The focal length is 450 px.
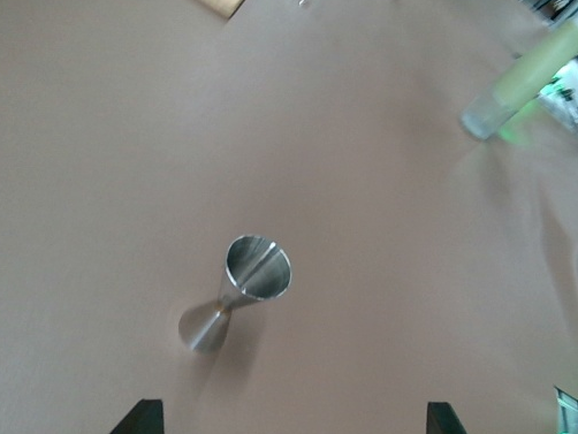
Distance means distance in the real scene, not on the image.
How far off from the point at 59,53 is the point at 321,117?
1.036 ft

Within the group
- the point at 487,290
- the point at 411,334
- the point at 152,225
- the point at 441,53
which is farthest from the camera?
the point at 441,53

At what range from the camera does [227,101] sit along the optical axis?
21.59 inches

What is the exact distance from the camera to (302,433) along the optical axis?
1.205 ft

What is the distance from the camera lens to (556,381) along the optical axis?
1.852 ft

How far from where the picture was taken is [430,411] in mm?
136

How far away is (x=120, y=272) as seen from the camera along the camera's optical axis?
0.374 meters

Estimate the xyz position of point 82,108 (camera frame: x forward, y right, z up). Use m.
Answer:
(0.445, -0.195, 0.102)

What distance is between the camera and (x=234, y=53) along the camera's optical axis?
60.5cm

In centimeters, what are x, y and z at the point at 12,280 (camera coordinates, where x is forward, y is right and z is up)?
(33.3, -19.9, -4.6)

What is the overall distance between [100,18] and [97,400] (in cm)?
41.0

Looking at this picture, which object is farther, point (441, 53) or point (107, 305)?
point (441, 53)

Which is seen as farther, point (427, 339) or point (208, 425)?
point (427, 339)

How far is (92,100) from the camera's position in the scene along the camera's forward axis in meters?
0.455

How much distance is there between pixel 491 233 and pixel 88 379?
1.944ft

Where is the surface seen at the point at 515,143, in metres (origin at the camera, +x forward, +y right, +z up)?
(0.914, 0.479, 0.157)

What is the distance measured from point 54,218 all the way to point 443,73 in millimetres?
809

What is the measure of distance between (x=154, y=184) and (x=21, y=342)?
178mm

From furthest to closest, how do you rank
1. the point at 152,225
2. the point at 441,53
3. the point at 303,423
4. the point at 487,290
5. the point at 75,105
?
the point at 441,53 → the point at 487,290 → the point at 75,105 → the point at 152,225 → the point at 303,423

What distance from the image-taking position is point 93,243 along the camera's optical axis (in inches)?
14.85

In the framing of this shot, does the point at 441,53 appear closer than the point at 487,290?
No

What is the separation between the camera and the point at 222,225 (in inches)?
17.61

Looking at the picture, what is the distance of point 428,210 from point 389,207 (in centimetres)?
7.9
